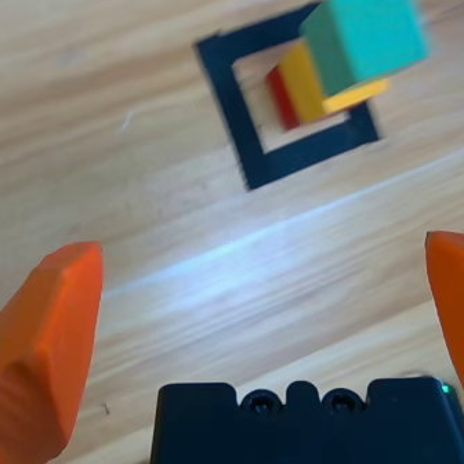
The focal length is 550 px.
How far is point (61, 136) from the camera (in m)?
0.336
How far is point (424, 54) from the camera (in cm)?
25.2
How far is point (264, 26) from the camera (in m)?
0.358
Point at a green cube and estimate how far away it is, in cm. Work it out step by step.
Position in the image: (363, 35)
Opposite edges: (311, 53), (418, 14)
Size in the image = √((418 - 311)² + (53 - 14)²) = 114 px
Physical size ≈ 5.2 cm
Distance = focal length · physical size / size in the image = 550 · 5.2 / 114 = 25.1 cm
